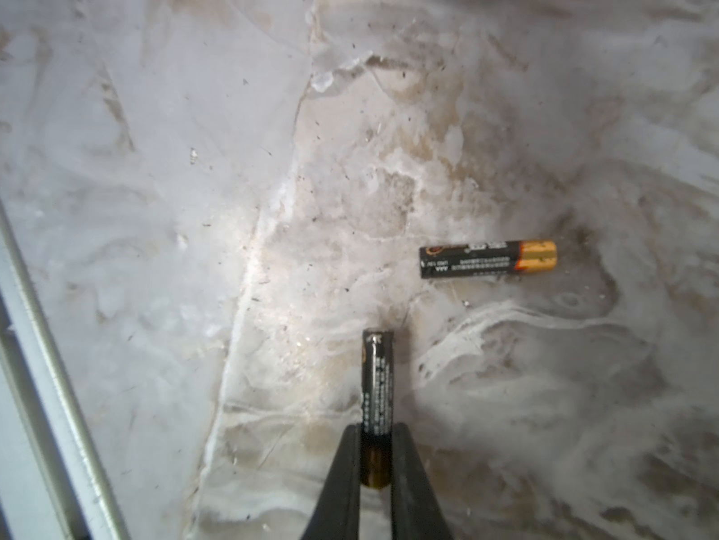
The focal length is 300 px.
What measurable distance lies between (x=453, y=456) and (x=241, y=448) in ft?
0.25

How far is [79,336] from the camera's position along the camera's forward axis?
123mm

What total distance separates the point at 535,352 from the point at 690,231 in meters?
0.06

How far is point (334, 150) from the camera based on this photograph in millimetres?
113

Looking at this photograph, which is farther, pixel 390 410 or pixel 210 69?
pixel 210 69

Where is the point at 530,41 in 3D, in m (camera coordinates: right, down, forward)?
(0.062, -0.077, 0.105)

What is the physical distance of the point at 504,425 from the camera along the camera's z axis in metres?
0.10

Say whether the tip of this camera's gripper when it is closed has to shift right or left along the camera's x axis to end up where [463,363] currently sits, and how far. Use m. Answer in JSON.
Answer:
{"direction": "right", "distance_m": 0.032}

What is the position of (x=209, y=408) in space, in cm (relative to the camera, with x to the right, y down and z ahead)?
(-5.4, 4.7, 11.5)

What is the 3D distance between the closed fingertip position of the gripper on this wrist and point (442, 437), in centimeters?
2.6

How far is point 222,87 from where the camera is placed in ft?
0.39

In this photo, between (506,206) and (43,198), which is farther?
(43,198)

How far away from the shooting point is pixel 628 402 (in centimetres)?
9.5

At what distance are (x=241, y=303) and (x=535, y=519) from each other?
122mm

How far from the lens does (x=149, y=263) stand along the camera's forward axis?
0.12 metres

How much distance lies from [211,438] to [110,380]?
4.5cm

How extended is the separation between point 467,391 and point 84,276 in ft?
0.49

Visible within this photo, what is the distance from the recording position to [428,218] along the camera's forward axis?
10.7 centimetres

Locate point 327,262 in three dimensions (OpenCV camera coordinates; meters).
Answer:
(-0.011, -0.003, 0.111)

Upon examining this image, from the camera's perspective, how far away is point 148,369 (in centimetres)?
11.9

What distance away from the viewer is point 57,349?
12.4 centimetres

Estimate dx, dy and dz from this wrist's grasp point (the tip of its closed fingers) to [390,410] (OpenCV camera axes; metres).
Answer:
(0.006, -0.009, -0.001)

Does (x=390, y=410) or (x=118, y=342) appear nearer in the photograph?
(x=390, y=410)

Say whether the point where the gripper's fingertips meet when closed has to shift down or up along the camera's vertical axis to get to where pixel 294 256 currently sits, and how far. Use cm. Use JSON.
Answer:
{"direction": "up", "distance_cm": 5.4}

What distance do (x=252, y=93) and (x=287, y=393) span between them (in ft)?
0.35
